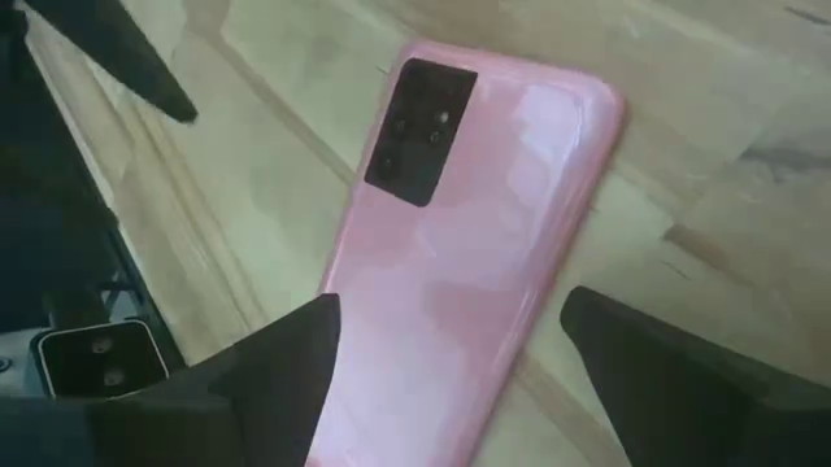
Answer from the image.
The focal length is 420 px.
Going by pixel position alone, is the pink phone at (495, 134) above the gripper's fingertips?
Yes.
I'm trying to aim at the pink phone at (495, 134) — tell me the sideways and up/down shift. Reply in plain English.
1.0 cm right and 4.2 cm up, then it's aligned.
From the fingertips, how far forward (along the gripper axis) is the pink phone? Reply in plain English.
That'd be 1.6 cm.
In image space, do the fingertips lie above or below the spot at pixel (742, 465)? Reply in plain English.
The fingertips appear above the spot at pixel (742, 465) in the photo.
